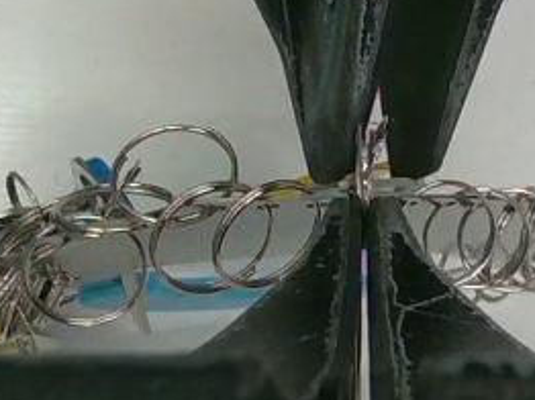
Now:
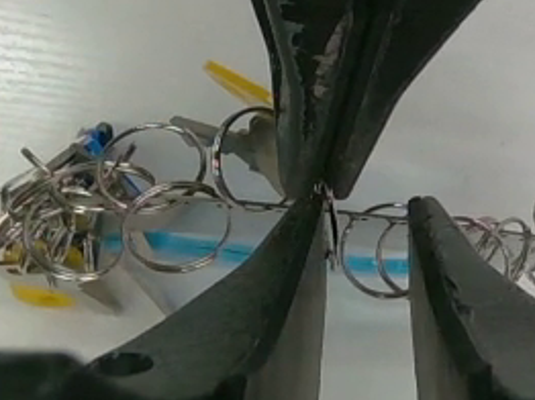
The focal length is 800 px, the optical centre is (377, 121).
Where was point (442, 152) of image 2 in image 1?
hidden
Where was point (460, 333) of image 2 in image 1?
on the gripper
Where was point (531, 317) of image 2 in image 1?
on the gripper
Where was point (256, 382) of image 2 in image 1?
on the gripper
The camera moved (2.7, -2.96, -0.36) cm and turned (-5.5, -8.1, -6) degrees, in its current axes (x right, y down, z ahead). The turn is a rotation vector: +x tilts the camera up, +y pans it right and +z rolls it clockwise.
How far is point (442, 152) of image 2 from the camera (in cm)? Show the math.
Same point in image 1: hidden, so can't triangulate
Depth ~ 32.6 cm
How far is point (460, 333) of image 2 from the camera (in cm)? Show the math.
Same point in image 1: it moves with the camera, so can't triangulate
Depth ~ 8.4 cm
